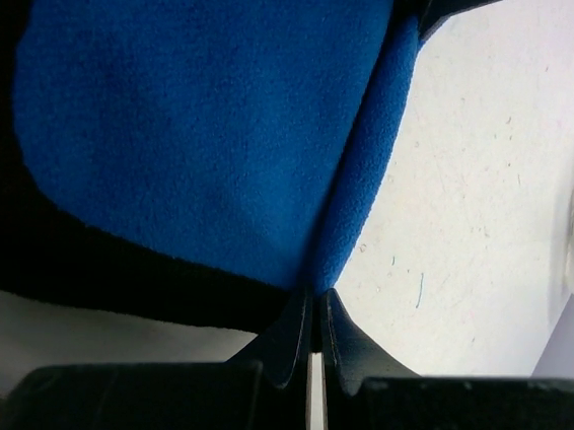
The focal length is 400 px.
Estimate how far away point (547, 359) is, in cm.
63.8
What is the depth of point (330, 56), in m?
0.132
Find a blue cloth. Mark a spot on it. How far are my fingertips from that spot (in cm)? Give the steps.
Where the fingertips would meet: pixel (316, 297), depth ≈ 14.9 cm
Blue cloth: pixel (218, 134), depth ≈ 11.5 cm
Forward = object depth - fingertip depth = 11.5 - 14.9 = -3.4 cm
Right of the fingertips ≈ -2.8 cm
Down from the fingertips ≈ -5.1 cm
Distance = √(forward² + right² + down²) = √((-3.4)² + (-2.8)² + (-5.1)²) = 6.7 cm
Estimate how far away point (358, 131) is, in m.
0.146
